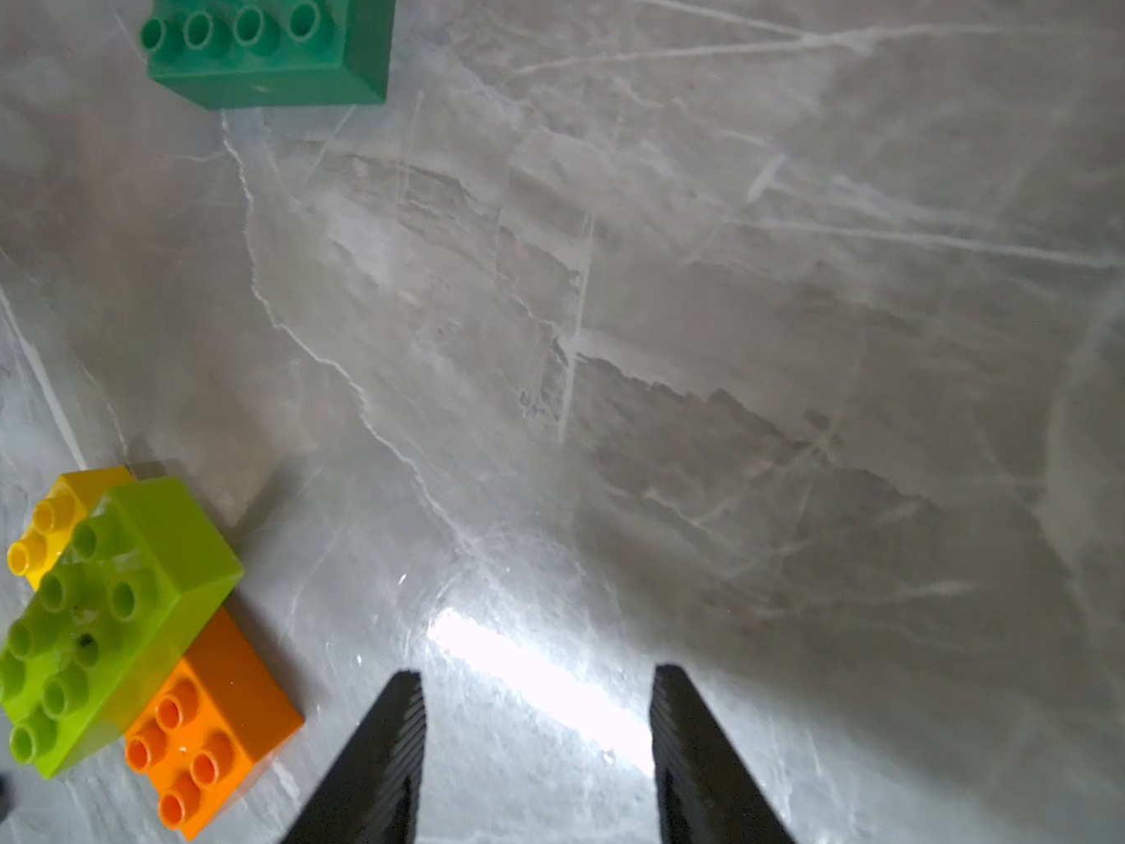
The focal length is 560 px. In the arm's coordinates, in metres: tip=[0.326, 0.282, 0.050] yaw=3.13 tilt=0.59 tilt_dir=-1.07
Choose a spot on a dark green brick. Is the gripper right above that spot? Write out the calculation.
Dark green brick: pixel (267, 17)
Going straight down, the gripper lands at: (580, 620)
Error right in the image ≈ -0.073 m
Error up in the image ≈ 0.135 m
Image right, in the arm's axes = (cos(yaw), sin(yaw)) = (cos(3.13), sin(3.13)) = (-1.000, 0.012)
Image up, in the arm's axes = (-sin(yaw), cos(yaw)) = (-0.012, -1.000)
Move = error right × image right + error up × image up = -0.073 × (-1.000, 0.012) + 0.135 × (-0.012, -1.000) = (0.071, -0.136) m
New position = tip + move = (0.326, 0.282) + (0.071, -0.136) = (0.397, 0.146) m
Length of the move = √(0.071² + (-0.136)²) = 0.153 m
Lined up (within 0.02 m)? 0.153 ≥ 0.02, so no
